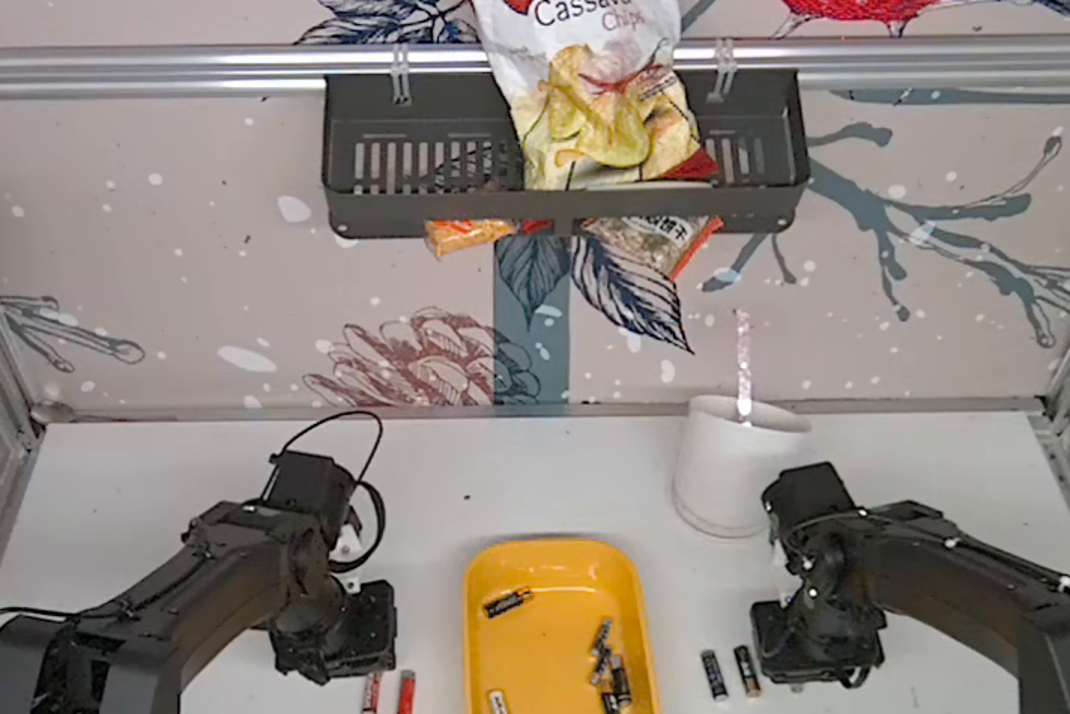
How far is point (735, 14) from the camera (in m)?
0.96
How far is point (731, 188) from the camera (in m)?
0.96
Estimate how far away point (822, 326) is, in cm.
122.0
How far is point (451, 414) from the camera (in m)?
1.27
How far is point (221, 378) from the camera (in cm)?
125.0
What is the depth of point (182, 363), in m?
1.24
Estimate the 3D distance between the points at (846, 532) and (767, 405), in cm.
36.4
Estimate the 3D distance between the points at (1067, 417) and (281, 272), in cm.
90.5
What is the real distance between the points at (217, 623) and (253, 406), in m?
0.67
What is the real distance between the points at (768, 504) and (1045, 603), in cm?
31.4
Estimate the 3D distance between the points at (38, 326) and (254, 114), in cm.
36.7
